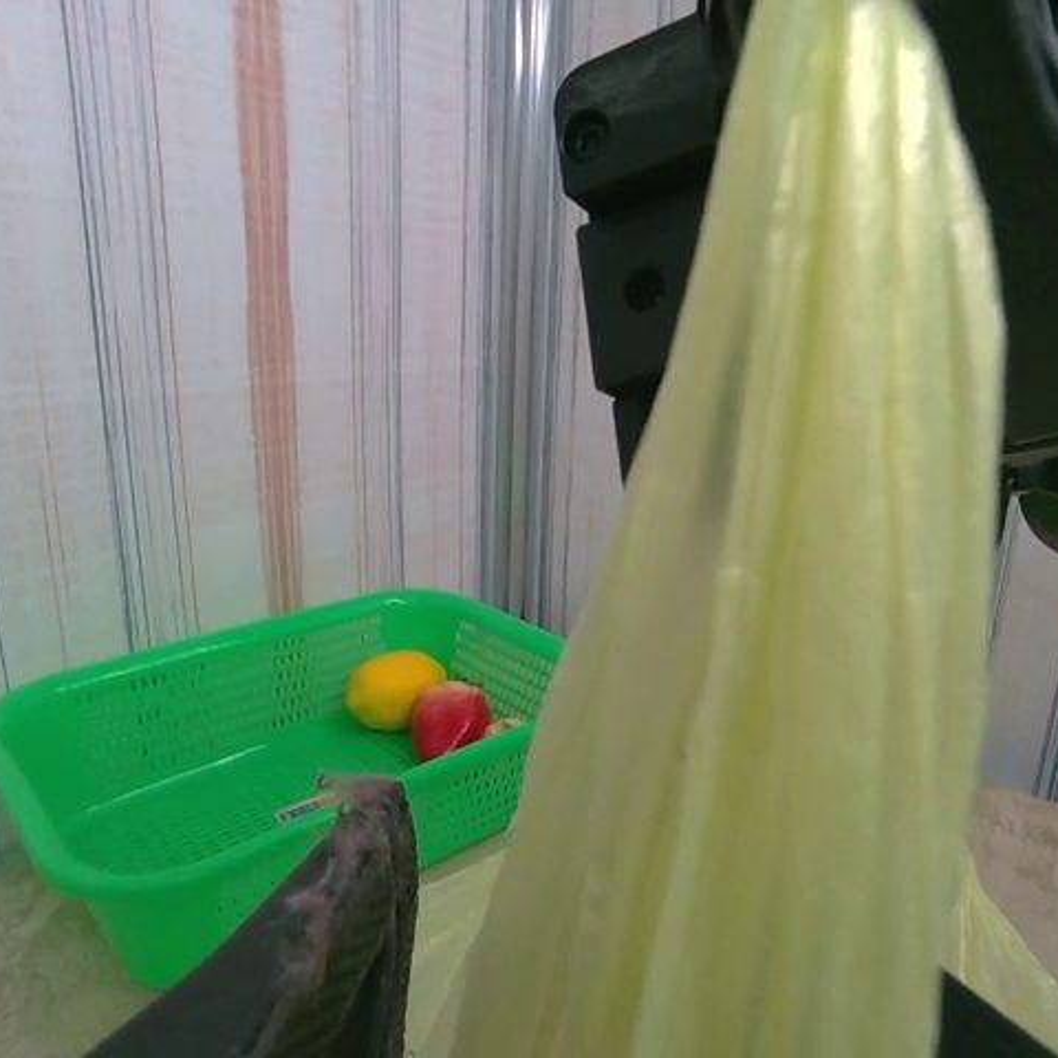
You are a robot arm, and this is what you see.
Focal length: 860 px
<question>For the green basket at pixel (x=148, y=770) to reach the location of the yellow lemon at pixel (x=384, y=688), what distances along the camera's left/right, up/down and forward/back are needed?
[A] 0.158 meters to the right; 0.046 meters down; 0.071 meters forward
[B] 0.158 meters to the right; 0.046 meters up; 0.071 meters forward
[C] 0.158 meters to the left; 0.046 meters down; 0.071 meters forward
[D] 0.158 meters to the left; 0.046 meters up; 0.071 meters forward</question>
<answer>B</answer>
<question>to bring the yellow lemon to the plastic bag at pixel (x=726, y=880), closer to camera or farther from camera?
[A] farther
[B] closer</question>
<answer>B</answer>
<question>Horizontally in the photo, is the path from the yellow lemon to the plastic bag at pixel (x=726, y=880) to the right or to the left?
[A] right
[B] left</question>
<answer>A</answer>
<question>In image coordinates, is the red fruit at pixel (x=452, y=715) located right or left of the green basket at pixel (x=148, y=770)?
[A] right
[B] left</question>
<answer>A</answer>
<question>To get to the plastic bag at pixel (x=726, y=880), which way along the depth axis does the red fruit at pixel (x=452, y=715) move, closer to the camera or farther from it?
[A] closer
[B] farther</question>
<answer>A</answer>
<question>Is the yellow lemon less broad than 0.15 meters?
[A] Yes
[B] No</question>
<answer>A</answer>
